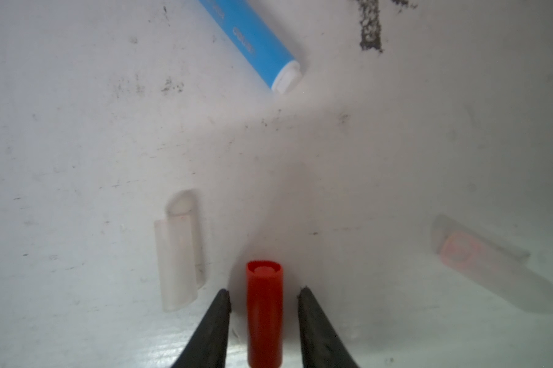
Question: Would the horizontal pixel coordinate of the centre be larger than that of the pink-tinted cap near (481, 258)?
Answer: No

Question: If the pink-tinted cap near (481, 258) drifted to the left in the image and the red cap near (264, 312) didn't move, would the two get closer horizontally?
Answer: Yes

